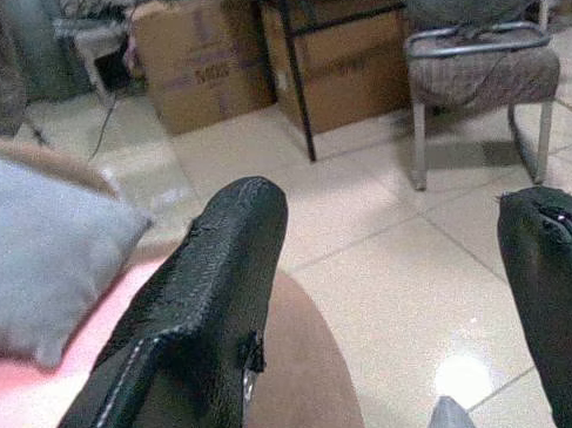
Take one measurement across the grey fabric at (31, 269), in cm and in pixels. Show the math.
Physical size ≈ 20.6 cm
Edges: (0, 353), (64, 182)
Size in pixels = sqrt((64 - 0)^2 + (353 - 182)^2) = 183 px
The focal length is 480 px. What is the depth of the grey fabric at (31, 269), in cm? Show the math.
Distance = focal length * physical size / size in pixels = 480 * 20.6 / 183 = 54.0 cm
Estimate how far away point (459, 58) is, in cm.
130.0
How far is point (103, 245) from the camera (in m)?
0.559
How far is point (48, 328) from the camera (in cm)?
47.0
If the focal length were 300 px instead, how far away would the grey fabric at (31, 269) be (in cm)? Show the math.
Distance = focal length * physical size / size in pixels = 300 * 20.6 / 183 = 33.8 cm
